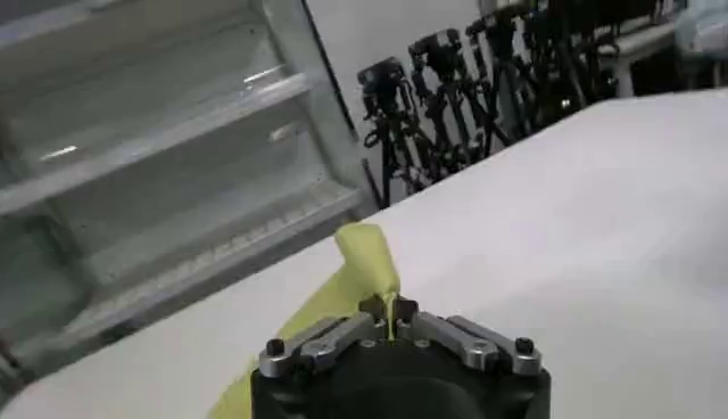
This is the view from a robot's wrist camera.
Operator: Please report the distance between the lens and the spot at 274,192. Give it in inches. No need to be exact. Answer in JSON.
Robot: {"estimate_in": 56}
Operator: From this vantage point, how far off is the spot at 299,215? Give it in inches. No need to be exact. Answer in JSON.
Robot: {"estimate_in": 46}
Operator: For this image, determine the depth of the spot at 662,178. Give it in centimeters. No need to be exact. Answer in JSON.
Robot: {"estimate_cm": 44}
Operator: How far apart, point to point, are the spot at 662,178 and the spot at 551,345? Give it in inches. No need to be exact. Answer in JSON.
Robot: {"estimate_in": 12}
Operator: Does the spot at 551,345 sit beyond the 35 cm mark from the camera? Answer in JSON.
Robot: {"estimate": false}
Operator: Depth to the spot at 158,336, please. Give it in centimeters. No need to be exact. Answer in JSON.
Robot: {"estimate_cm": 55}
